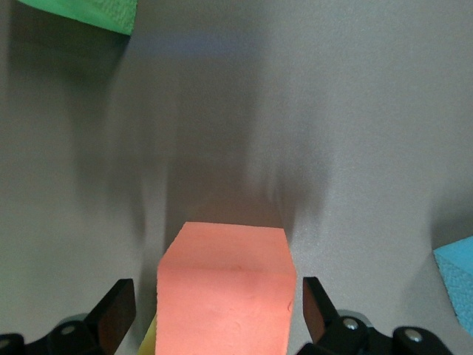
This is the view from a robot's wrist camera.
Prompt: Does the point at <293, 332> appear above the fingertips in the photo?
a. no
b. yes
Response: a

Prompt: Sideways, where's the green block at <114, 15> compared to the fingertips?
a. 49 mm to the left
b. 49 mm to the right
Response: a

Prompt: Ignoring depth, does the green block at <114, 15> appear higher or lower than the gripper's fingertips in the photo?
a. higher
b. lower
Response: a

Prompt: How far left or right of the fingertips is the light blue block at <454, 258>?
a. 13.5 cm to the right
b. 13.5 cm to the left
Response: a

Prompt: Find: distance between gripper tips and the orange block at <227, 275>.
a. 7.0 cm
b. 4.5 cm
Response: b

